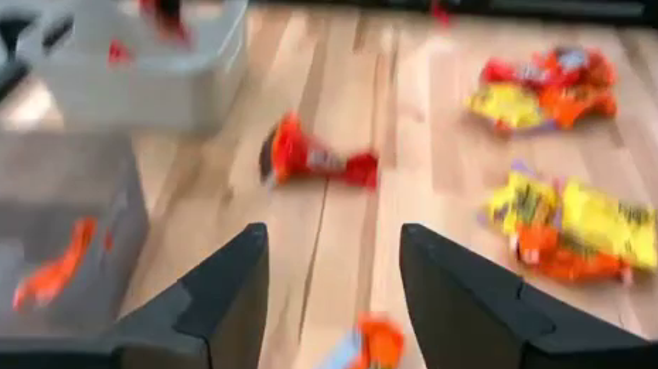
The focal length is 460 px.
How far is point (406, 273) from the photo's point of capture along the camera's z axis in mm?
103

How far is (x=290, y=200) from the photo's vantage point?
0.383 m

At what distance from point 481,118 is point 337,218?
0.191 meters

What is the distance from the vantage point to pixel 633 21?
0.576m

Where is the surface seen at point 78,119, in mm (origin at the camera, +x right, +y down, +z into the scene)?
(-252, -65, 438)

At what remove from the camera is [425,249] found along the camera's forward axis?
0.092 meters

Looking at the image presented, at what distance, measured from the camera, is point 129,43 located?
0.499 metres

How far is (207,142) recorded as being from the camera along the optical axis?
426 millimetres

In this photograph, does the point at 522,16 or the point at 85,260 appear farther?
the point at 522,16

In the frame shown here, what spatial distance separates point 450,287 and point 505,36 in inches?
21.83

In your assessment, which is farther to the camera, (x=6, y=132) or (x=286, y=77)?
(x=286, y=77)

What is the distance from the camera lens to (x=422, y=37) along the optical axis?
55.6 centimetres

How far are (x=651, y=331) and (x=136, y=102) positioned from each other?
0.432 metres

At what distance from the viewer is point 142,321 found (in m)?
0.061

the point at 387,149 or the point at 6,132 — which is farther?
the point at 387,149

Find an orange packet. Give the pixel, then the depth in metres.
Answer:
(355, 365), 0.281 metres

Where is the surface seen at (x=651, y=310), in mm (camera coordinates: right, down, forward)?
(218, 85, 330)

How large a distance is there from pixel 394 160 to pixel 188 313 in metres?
0.364
